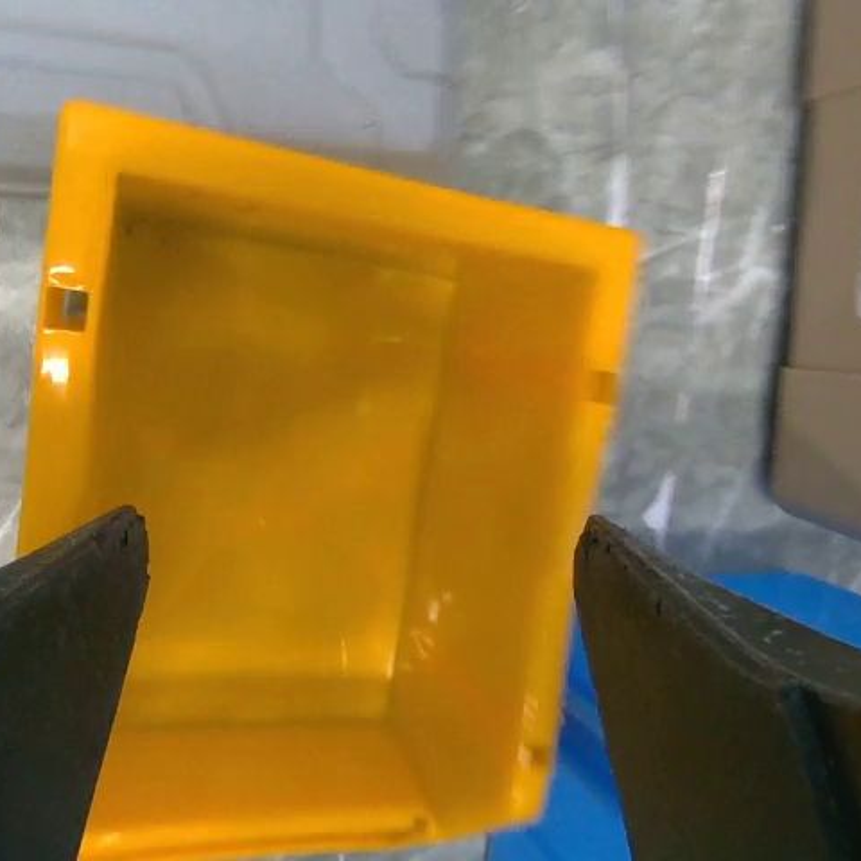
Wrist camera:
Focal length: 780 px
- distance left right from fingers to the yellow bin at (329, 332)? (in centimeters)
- left 1.2 cm
